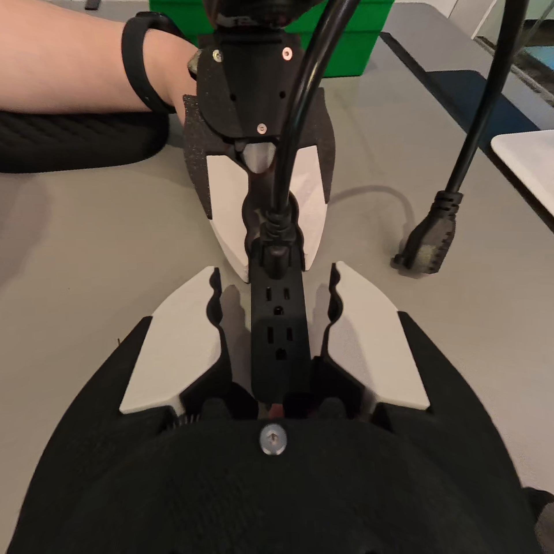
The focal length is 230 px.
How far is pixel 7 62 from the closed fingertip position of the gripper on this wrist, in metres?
0.30

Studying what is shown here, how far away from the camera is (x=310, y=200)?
0.17m

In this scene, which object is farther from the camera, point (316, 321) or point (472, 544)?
point (316, 321)

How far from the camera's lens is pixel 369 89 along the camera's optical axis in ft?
1.11

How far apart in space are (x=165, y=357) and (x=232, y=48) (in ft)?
0.55

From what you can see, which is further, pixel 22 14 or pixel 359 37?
pixel 359 37

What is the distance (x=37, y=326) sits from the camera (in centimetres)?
16.8

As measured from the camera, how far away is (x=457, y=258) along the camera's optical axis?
0.22m

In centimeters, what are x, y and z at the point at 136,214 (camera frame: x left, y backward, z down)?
(13.1, -21.7, -5.8)

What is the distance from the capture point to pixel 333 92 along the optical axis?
32.9 centimetres

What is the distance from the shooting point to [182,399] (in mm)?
62

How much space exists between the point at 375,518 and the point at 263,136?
175 millimetres

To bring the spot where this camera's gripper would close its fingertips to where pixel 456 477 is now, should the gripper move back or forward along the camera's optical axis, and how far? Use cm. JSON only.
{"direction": "back", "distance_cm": 9.8}

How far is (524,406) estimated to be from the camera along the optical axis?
6.55 inches

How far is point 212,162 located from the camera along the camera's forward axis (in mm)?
151

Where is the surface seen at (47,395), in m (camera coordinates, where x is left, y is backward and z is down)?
(0.148, -0.150, 0.076)

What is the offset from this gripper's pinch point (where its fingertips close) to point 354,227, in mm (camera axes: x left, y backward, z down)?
(-77, -82, -42)

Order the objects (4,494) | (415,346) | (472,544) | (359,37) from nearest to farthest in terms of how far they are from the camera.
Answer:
(472,544) < (415,346) < (4,494) < (359,37)

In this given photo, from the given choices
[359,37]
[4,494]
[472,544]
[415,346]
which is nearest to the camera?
[472,544]

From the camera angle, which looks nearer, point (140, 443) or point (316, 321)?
point (140, 443)

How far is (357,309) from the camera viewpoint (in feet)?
0.30

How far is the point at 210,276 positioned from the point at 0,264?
202 mm

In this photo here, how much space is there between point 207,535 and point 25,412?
18.6cm

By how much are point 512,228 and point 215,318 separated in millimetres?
310

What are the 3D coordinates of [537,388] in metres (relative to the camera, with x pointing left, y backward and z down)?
(-0.193, -0.172, 0.082)

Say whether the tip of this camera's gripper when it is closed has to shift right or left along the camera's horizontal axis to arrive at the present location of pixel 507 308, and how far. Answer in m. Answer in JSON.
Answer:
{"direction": "right", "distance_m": 0.198}

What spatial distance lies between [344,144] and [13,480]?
388 millimetres
